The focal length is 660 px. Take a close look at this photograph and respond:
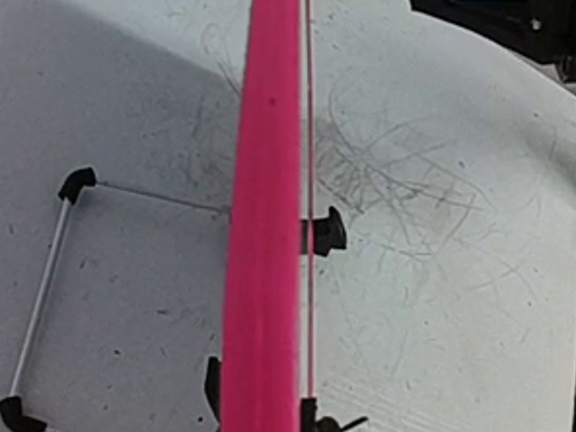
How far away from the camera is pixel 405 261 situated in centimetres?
44.7

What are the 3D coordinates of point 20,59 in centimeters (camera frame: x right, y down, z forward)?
(-18.2, -10.1, 41.4)

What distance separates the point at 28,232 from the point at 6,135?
70mm

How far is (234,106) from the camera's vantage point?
0.47 m

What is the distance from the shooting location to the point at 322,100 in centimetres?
51.0

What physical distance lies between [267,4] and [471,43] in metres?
0.63

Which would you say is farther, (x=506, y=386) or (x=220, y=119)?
(x=220, y=119)

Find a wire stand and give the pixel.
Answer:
(41, 296)

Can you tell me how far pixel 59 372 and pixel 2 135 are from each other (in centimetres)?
15.3

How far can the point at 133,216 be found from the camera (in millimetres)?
383

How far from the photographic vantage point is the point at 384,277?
1.420 ft

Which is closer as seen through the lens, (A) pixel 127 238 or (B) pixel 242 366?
(B) pixel 242 366

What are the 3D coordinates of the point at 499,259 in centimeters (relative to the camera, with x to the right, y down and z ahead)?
(15.9, 3.6, 48.6)

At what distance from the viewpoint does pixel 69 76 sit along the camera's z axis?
0.42 m

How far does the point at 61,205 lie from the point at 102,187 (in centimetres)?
2.9

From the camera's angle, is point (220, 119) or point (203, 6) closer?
point (220, 119)

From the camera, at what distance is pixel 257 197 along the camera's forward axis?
0.06m

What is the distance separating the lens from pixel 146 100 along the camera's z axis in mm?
439
